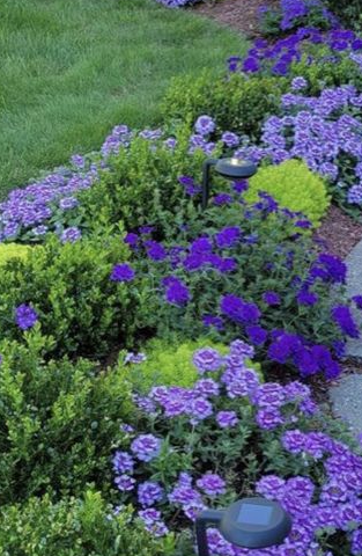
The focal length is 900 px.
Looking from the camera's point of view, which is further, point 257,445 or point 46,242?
point 46,242

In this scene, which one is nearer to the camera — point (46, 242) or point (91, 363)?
point (91, 363)

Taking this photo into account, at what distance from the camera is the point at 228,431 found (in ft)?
9.10

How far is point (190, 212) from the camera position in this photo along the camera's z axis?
394cm

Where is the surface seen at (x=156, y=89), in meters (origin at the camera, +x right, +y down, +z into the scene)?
(-0.15, -1.19, 5.76)

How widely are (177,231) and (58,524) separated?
1.95 meters

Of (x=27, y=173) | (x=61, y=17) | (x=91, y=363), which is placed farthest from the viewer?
(x=61, y=17)

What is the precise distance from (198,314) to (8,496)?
1.09 m

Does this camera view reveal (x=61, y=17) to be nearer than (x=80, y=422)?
No

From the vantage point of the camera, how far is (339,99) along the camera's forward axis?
4836 mm

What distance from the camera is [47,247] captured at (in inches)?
143

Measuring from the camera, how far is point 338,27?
21.1 ft

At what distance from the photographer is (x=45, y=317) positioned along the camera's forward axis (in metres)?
3.30

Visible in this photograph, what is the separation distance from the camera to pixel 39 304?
3363 mm

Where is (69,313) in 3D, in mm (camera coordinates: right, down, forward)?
(-403, 128, 3277)

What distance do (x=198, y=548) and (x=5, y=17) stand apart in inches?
231

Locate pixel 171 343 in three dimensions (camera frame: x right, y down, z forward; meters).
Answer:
(-0.03, 0.24, 3.28)

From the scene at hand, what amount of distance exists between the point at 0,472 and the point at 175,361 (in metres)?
0.73

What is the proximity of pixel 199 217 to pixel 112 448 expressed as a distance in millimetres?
1557

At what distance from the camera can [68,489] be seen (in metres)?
2.58

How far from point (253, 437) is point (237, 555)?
541 millimetres

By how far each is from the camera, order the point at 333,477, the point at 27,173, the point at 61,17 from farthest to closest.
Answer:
1. the point at 61,17
2. the point at 27,173
3. the point at 333,477

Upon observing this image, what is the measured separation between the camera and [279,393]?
280 centimetres
